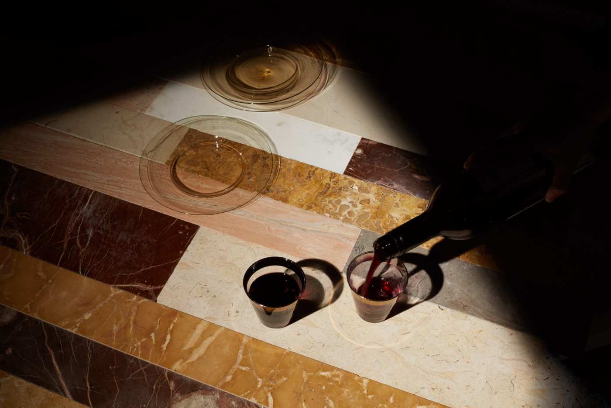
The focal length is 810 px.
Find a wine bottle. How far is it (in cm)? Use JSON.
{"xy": [474, 203], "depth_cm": 95.5}
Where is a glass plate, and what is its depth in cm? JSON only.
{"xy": [209, 164], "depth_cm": 113.6}
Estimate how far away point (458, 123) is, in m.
1.177
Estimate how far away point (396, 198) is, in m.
1.107
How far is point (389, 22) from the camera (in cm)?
129.3
